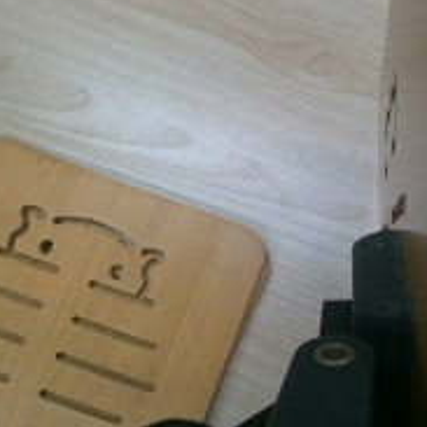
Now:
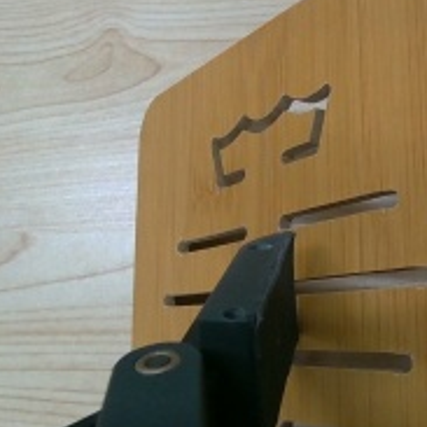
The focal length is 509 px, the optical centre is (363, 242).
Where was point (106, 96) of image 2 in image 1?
out of view
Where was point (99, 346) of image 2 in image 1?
out of view
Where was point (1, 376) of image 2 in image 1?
hidden
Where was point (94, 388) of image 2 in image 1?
out of view
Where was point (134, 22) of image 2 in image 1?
out of view
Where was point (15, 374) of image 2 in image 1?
hidden
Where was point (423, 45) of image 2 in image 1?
out of view
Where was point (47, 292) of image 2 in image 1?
out of view
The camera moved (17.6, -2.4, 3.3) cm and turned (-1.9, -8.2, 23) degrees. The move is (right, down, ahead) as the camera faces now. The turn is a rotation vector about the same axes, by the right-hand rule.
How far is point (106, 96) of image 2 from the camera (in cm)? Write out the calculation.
Same point in image 1: out of view, so can't triangulate
Depth by eye ≈ 18.1 cm
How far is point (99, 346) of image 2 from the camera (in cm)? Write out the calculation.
Same point in image 1: out of view, so can't triangulate
Depth by eye ≈ 16.8 cm
